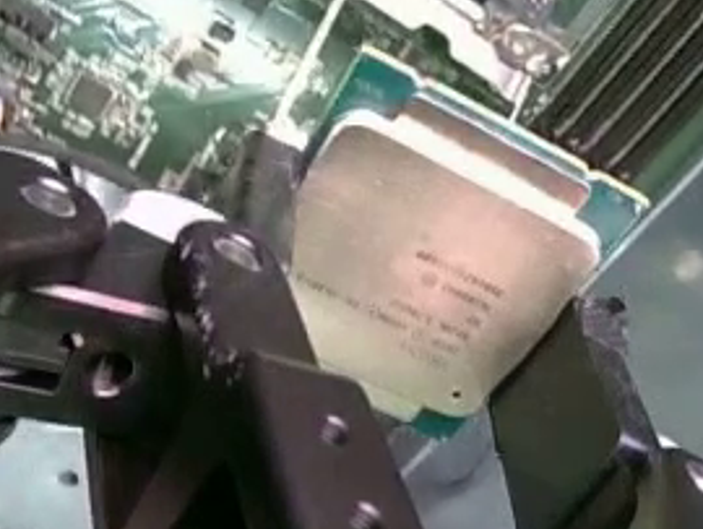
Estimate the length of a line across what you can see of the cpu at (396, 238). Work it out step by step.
Actual size ≈ 4.3 cm
Edge pixels: (295, 183), (554, 324)
Apparent size = √((554 - 295)² + (324 - 183)²) = 295 px
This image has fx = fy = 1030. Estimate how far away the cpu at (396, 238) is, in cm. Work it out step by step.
Depth = focal length × actual size / apparent size = 1030 × 4.3 / 295 = 15.0 cm
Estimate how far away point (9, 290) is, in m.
0.10
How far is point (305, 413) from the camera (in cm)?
8.8
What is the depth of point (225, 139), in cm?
32.0
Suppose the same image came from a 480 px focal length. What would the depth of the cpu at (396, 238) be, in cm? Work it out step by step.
Depth = focal length × actual size / apparent size = 480 × 4.3 / 295 = 7.0 cm
